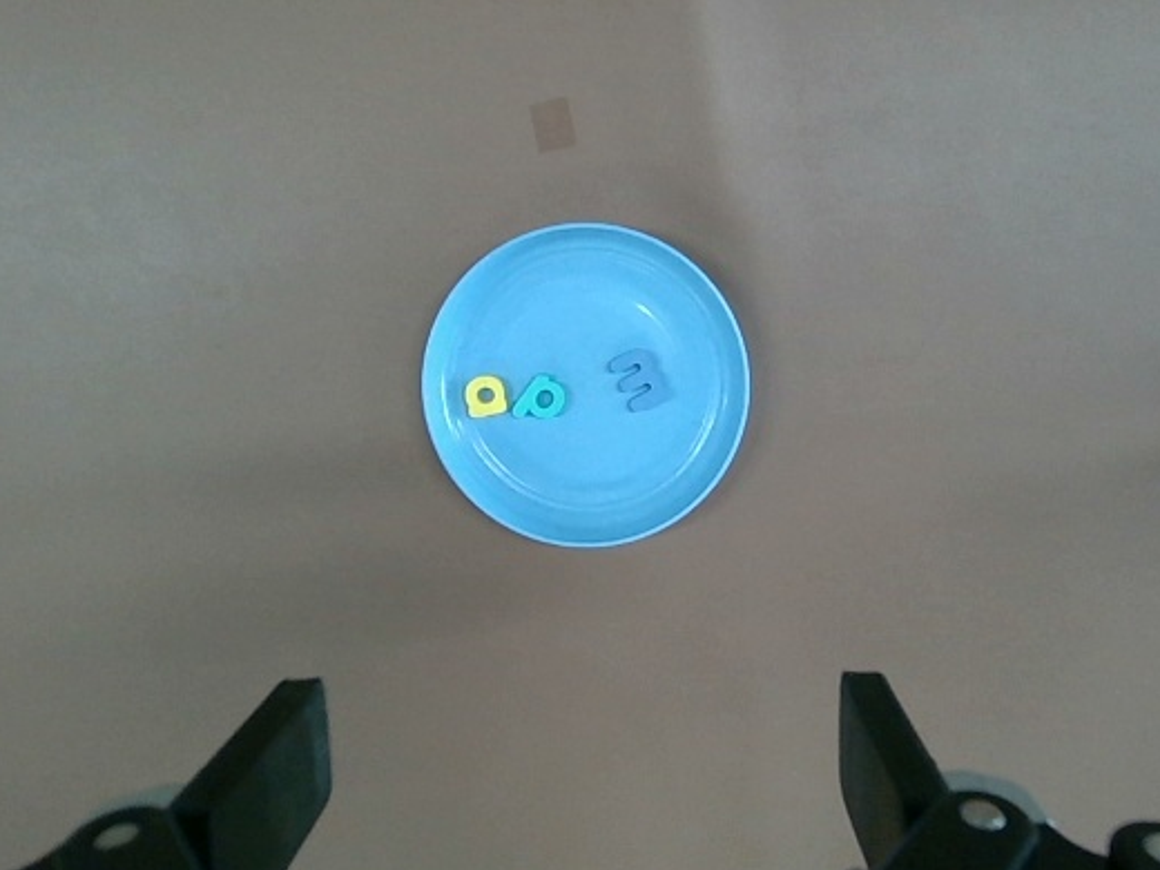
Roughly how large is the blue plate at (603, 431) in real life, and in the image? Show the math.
Actual span ≈ 19.7 cm
Edges: (422, 384), (748, 384)
Span in pixels = 748 - 422 = 326 px
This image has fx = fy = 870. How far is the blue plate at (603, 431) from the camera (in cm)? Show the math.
Distance = focal length · actual span / span in pixels = 870 · 19.7 / 326 = 52.6 cm
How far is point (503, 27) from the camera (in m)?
0.523
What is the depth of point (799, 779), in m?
0.576
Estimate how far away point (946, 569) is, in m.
0.560
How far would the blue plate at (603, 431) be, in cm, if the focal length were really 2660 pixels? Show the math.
Distance = focal length · actual span / span in pixels = 2660 · 19.7 / 326 = 160.7 cm
